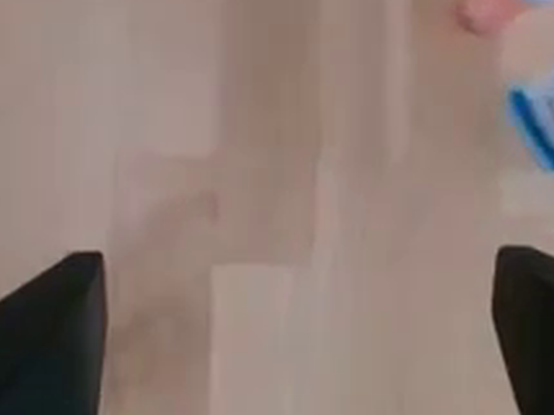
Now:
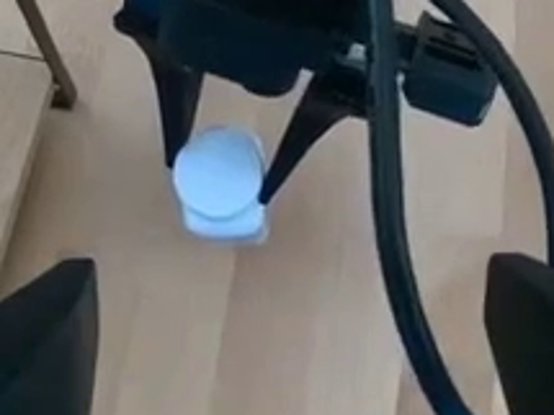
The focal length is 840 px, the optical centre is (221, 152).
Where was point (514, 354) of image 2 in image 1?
on the gripper
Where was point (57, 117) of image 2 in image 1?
out of view
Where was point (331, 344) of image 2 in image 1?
hidden
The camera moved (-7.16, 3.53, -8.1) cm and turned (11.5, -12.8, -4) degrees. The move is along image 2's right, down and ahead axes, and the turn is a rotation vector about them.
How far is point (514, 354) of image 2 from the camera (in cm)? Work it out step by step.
Match in image 1: it moves with the camera, so can't triangulate
Estimated depth: about 9.9 cm
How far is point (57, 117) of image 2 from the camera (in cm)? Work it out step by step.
Match in image 1: out of view, so can't triangulate
Estimated depth: about 48.3 cm
